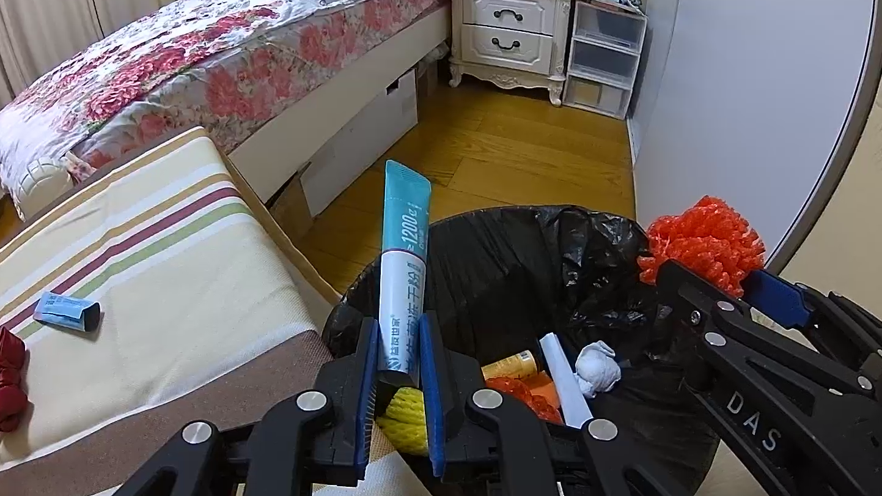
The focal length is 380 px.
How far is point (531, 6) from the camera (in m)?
1.264
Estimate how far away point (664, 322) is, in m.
0.224
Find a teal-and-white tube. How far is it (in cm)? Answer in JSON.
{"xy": [406, 190], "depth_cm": 15.5}
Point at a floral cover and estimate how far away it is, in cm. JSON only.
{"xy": [253, 38], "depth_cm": 63.4}
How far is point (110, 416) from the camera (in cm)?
11.8
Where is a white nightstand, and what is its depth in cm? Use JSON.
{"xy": [511, 21], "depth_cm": 134.7}
